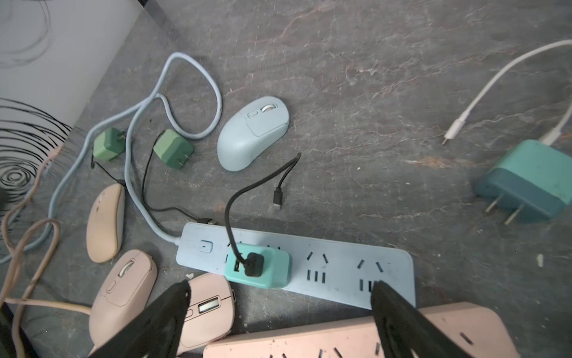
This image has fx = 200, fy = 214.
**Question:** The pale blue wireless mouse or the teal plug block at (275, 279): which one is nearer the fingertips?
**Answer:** teal plug block

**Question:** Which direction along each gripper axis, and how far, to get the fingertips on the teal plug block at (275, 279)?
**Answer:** 0.4 cm left / 3.6 cm down / 3.6 cm forward

